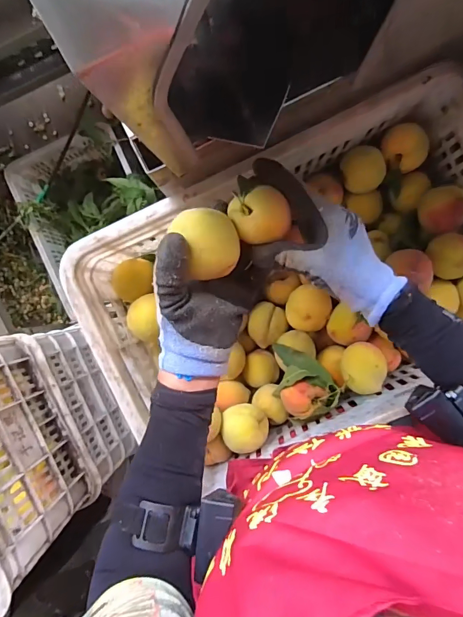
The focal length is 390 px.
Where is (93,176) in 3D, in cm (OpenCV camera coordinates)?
(-47.0, -45.4, 135.4)

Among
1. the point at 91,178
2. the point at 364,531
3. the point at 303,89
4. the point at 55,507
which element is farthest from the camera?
the point at 91,178

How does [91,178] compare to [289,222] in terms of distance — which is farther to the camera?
[91,178]

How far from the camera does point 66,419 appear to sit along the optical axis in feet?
2.479

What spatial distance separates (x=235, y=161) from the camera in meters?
0.412

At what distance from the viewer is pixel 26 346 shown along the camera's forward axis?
0.753m

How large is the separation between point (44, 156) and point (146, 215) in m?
1.045

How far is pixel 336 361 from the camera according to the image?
0.549 m

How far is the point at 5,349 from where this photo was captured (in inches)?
27.67

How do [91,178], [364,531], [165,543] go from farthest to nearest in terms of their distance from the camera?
[91,178], [165,543], [364,531]

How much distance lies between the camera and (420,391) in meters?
0.352

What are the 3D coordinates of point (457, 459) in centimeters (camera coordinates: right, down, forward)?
(16.3, 10.8, 27.6)

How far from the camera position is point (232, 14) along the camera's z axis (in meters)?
0.333

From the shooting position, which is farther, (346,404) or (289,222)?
(346,404)

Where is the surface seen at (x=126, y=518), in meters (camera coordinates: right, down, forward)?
(-0.090, 0.180, 0.344)

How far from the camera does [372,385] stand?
501 mm

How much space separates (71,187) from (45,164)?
0.101 m

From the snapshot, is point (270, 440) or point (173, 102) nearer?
point (173, 102)

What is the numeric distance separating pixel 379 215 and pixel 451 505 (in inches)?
17.32

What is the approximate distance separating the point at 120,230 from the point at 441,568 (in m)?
0.422

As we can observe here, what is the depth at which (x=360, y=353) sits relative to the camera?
508 mm

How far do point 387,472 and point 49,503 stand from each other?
560 millimetres

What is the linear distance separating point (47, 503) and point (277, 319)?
17.87 inches
